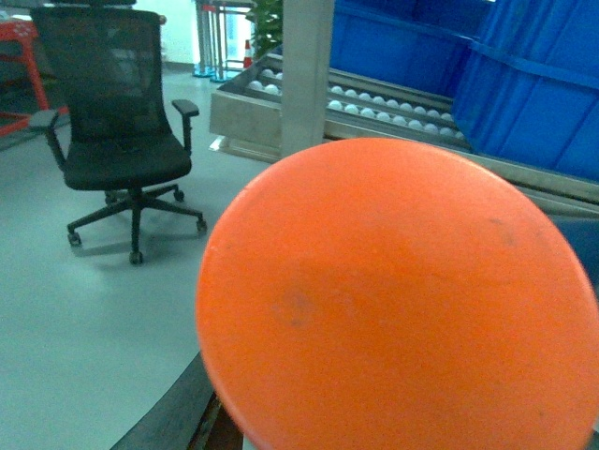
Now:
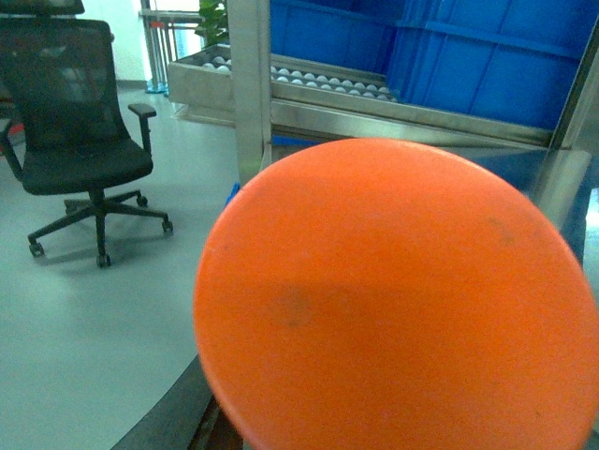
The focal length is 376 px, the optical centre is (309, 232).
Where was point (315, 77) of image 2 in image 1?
[371, 98]
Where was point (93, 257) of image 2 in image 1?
[127, 252]
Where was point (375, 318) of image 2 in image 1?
moved
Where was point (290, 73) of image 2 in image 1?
[344, 92]
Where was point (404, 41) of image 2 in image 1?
[481, 71]
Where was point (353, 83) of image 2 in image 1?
[412, 107]
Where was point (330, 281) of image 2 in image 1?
moved
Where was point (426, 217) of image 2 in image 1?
moved
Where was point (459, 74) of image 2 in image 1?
[547, 122]
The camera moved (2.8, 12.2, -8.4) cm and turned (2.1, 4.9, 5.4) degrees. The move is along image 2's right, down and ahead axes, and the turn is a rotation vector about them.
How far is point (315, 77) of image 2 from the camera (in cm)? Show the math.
In image 1: (371, 98)
Lens distortion: small
With the camera's turn undone = (371, 98) rotated by (-2.1, -4.9, -5.4) degrees = (326, 111)
Disparity in y = 111 - 77 = 34 px
Pixels from centre = 111 - 232 = -121 px
Depth = (focal length * move down - pixels from centre * move ahead) / disparity = (376 * 12.2 - (-121) * (-8.4)) / 34 = (4587.2 - 1016.4) / 34 = 3570.8 / 34 = 105.0 cm
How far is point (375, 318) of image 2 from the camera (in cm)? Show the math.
In image 1: it moved, so can't triangulate
Estimated depth ≈ 6.1 cm
